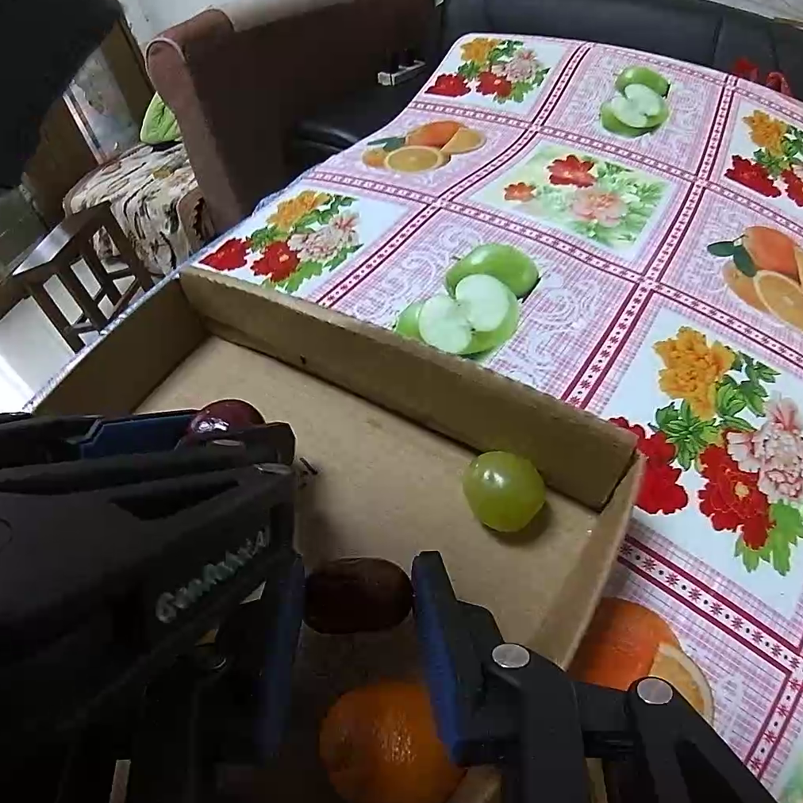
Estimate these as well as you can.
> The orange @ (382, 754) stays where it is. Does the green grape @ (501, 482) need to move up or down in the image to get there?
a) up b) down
b
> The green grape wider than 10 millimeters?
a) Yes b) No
a
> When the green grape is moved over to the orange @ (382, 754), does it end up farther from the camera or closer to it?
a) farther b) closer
b
